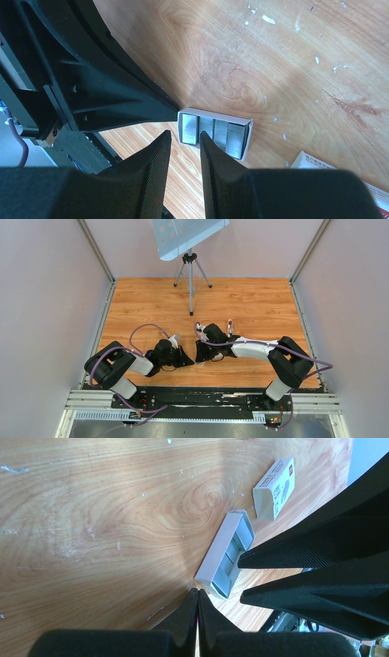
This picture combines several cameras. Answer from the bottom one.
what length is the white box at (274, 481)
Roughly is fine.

6 cm.

